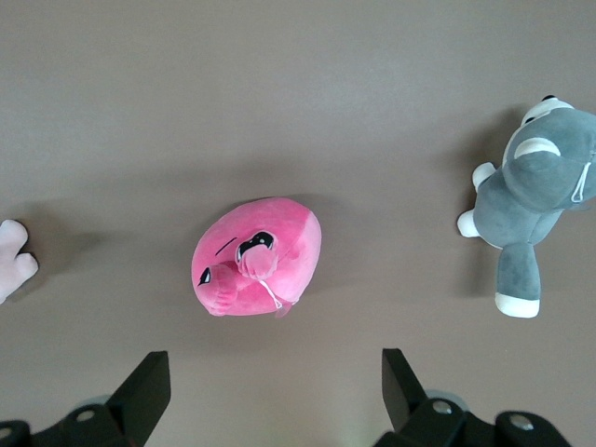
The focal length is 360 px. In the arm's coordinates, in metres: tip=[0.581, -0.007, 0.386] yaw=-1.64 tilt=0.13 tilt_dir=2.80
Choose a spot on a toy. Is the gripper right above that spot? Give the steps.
Toy: at (545, 177)
Where the gripper would land: (297, 213)
Error right in the image ≈ 0.270 m
Error up in the image ≈ 0.051 m
Image right, in the arm's axes = (cos(yaw), sin(yaw)) = (cos(-1.64), sin(-1.64)) = (-0.069, -0.998)
Image up, in the arm's axes = (-sin(yaw), cos(yaw)) = (0.998, -0.069)
Move = error right × image right + error up × image up = 0.270 × (-0.069, -0.998) + 0.051 × (0.998, -0.069) = (0.032, -0.273) m
Target = tip + move = (0.581, -0.007) + (0.032, -0.273) = (0.613, -0.280) m
Length of the move = √(0.032² + (-0.273)²) = 0.275 m
Lined up (within 0.02 m)? 0.275 ≥ 0.02, so no
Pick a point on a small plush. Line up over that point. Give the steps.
Small plush: at (255, 258)
Where the gripper would land: (297, 213)
Error right in the image ≈ -0.040 m
Error up in the image ≈ -0.025 m
Image right, in the arm's axes = (cos(yaw), sin(yaw)) = (cos(-1.64), sin(-1.64)) = (-0.069, -0.998)
Image up, in the arm's axes = (-sin(yaw), cos(yaw)) = (0.998, -0.069)
Move = error right × image right + error up × image up = -0.040 × (-0.069, -0.998) + (-0.025) × (0.998, -0.069) = (-0.022, 0.042) m
Target = tip + move = (0.581, -0.007) + (-0.022, 0.042) = (0.559, 0.035) m
Length of the move = √((-0.022)² + 0.042²) = 0.047 m
Lined up before moving (within 0.02 m)? 0.047 ≥ 0.02, so no
